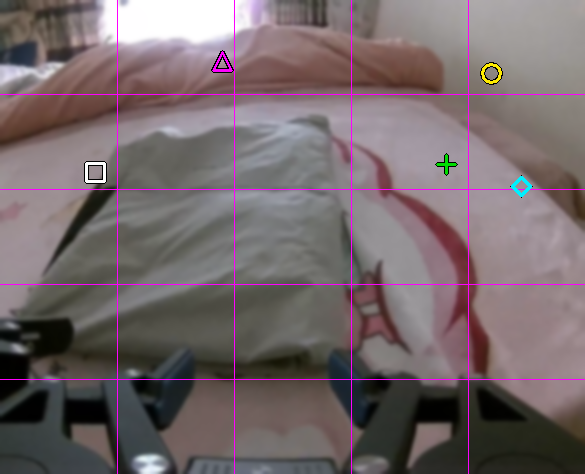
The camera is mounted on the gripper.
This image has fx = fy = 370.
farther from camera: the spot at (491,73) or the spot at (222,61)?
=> spot at (491,73)
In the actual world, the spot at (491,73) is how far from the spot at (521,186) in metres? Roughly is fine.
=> 1.17
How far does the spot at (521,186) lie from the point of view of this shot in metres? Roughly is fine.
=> 0.48
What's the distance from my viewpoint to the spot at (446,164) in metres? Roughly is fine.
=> 0.52
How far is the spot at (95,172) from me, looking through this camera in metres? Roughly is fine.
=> 0.47
